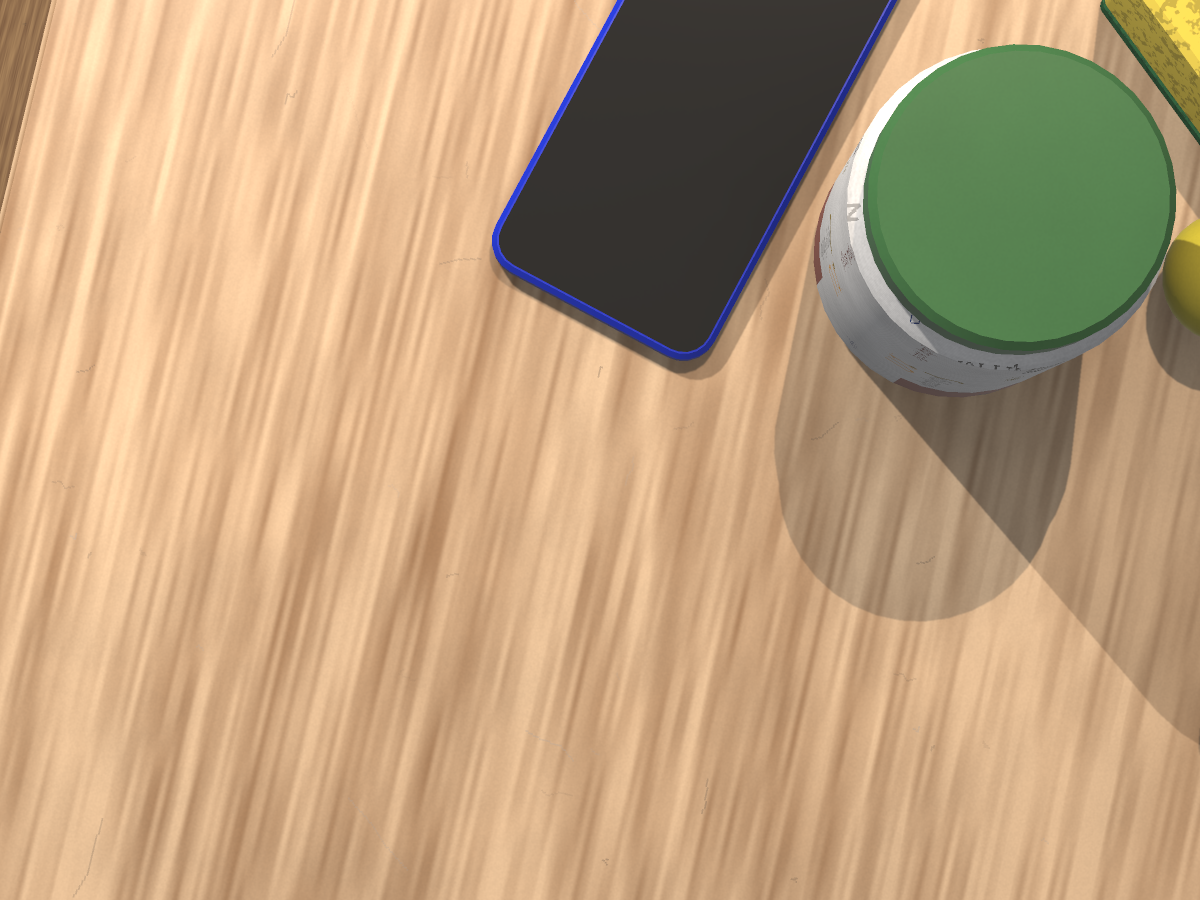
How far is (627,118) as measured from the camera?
27.85 inches

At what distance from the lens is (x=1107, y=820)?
706mm

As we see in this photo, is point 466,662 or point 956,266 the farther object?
point 466,662

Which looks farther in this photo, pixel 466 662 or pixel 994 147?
pixel 466 662

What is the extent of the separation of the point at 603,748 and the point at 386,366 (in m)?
0.125

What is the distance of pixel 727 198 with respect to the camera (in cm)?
70.6

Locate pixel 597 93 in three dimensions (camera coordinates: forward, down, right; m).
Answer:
(0.708, -0.101, -0.001)

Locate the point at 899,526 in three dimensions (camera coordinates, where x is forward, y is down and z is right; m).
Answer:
(0.710, 0.022, 0.085)

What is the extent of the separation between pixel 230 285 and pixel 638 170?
0.398ft

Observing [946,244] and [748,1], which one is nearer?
[946,244]

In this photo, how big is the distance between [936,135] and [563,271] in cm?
14.5

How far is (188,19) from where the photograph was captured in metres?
0.717

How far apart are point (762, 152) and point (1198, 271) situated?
12.6 centimetres

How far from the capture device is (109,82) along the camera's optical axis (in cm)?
71.6

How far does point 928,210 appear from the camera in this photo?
1.950 ft

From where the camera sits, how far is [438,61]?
71.6 centimetres

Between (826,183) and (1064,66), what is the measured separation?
128 millimetres

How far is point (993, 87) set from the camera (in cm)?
59.6

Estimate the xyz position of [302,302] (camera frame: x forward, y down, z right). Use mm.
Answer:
(713, -42, -85)

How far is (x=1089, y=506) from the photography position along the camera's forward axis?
2.331 feet

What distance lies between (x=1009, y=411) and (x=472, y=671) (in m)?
0.170
